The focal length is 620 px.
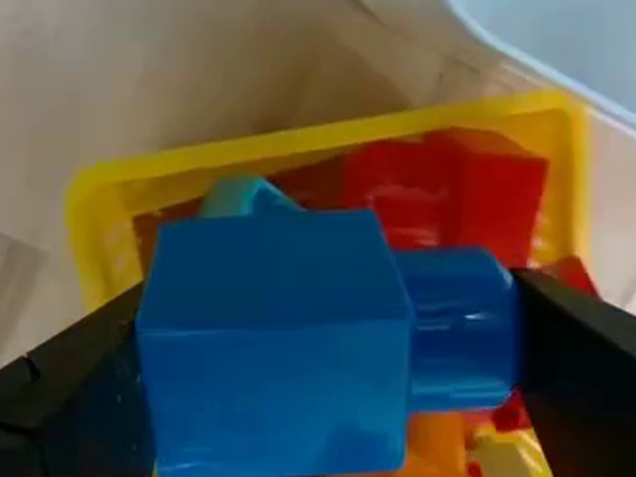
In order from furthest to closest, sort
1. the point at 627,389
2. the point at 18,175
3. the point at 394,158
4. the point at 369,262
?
1. the point at 18,175
2. the point at 394,158
3. the point at 369,262
4. the point at 627,389

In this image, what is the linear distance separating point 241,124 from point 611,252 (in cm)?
13.9

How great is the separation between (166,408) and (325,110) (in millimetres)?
116

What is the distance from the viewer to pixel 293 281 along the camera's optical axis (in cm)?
9.2

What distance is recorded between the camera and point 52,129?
0.547 ft

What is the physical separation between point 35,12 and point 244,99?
0.059 m

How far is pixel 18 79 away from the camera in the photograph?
0.160 meters

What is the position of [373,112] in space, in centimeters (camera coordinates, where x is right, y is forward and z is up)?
(1.7, 18.7, 3.8)

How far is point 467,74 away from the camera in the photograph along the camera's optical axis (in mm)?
190

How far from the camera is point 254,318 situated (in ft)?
0.280

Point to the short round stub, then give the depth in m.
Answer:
(469,329), 0.094 m

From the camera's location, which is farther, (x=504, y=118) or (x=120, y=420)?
(x=504, y=118)

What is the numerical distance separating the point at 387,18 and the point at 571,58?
0.203ft

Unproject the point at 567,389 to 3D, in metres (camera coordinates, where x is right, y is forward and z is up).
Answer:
(0.034, 0.088, -0.020)

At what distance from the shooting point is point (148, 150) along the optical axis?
0.175 meters

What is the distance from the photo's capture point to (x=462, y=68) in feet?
0.620

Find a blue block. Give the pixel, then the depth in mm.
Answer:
[271,337], 84 mm

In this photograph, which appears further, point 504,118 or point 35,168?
point 35,168

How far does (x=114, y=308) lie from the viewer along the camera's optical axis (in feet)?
0.292
